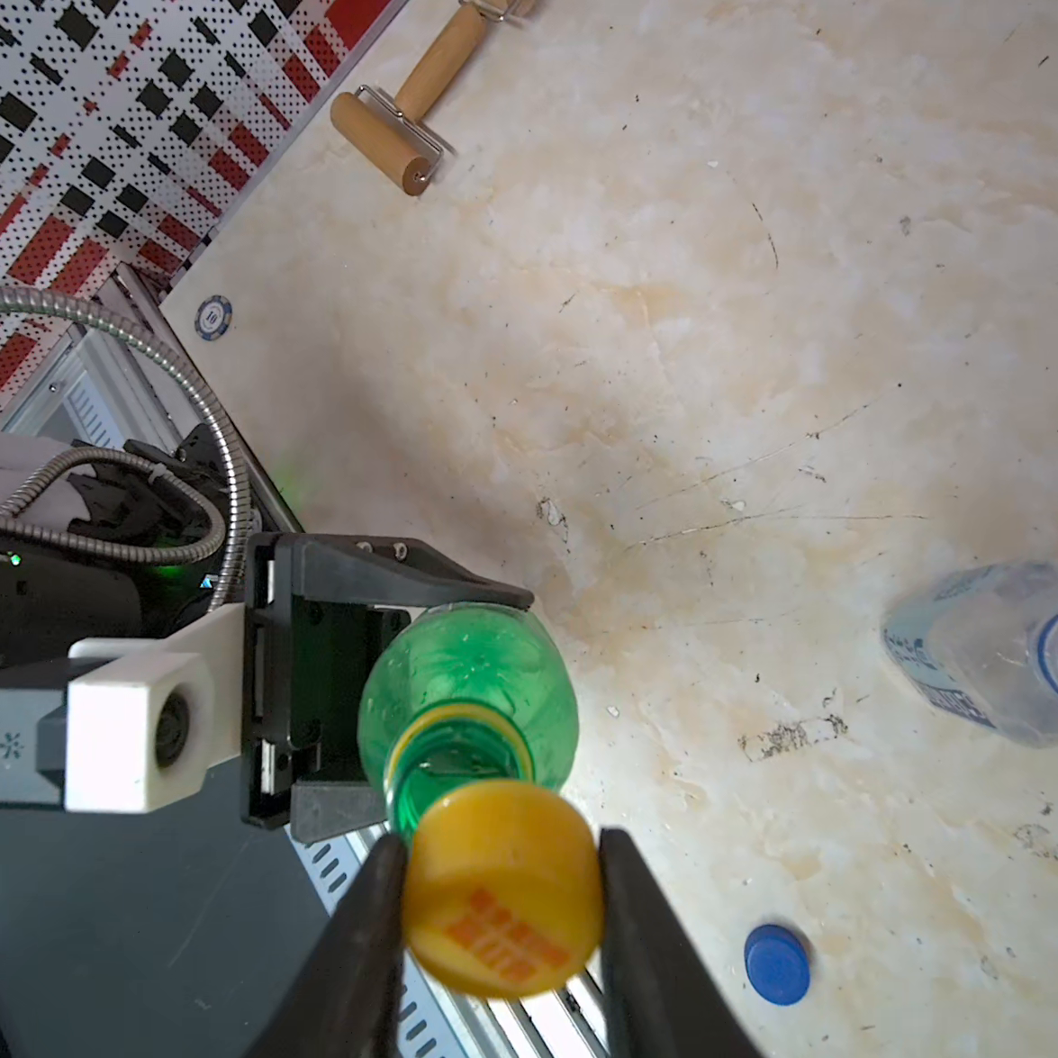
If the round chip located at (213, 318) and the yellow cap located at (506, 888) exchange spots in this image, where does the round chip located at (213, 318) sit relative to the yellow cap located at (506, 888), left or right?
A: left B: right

B

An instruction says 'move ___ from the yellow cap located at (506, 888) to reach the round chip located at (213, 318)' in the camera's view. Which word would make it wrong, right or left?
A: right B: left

A

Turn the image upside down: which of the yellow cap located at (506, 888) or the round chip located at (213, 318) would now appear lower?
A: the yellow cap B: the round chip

B

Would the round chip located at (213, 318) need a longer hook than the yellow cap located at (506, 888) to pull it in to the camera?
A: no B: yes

B

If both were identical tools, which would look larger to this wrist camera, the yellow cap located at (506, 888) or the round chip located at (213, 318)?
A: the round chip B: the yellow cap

B

